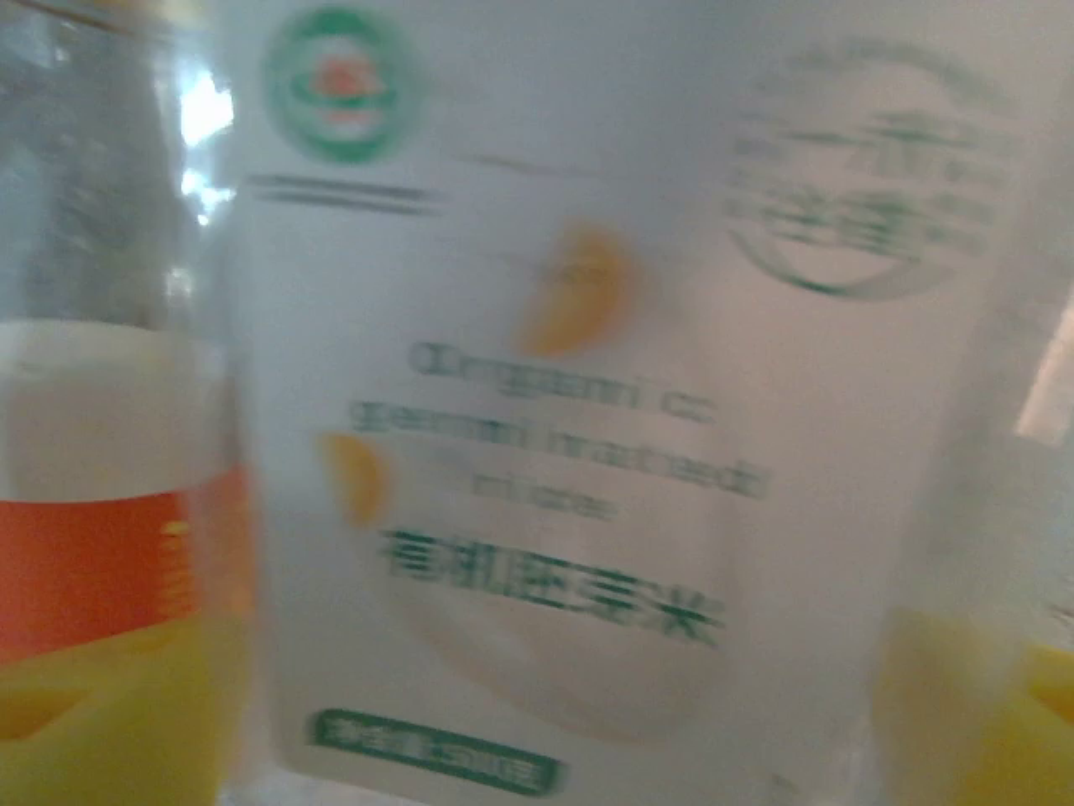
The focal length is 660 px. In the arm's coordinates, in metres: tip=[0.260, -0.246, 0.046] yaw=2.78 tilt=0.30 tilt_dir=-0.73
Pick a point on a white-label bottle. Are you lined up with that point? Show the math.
White-label bottle: at (571, 420)
Spot straight below the gripper: (601, 542)
Offset right in the picture ≈ -0.006 m
Offset up in the picture ≈ 0.024 m
Picture right, in the arm's axes = (cos(yaw), sin(yaw)) = (cos(2.78), sin(2.78)) = (-0.935, 0.354)
Picture up, in the arm's axes = (-sin(yaw), cos(yaw)) = (-0.354, -0.935)
Move = offset right × picture right + offset up × picture up = -0.006 × (-0.935, 0.354) + 0.024 × (-0.354, -0.935) = (-0.003, -0.025) m
New position = tip + move = (0.260, -0.246) + (-0.003, -0.025) = (0.257, -0.271) m
Length of the move = √((-0.003)² + (-0.025)²) = 0.025 m
Lined up (within 0.02 m)? 0.025 ≥ 0.02, so no
